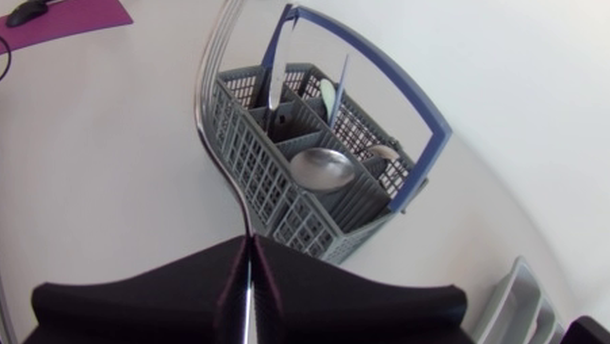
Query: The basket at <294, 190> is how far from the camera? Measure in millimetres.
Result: Around 260 millimetres
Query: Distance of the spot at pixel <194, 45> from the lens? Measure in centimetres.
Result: Around 56.1 centimetres
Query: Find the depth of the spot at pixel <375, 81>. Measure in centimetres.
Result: Around 71.9 centimetres
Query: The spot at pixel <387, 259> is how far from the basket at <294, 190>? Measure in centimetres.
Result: Around 20.1 centimetres
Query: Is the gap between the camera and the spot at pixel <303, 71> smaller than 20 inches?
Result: Yes
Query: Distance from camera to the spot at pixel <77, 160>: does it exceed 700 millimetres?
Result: No
